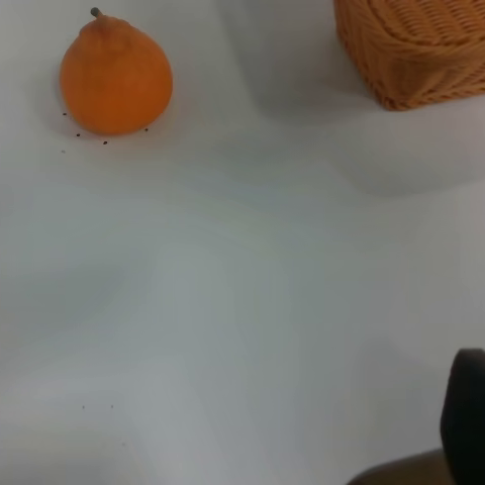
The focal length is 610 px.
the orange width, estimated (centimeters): 8
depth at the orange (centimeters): 42
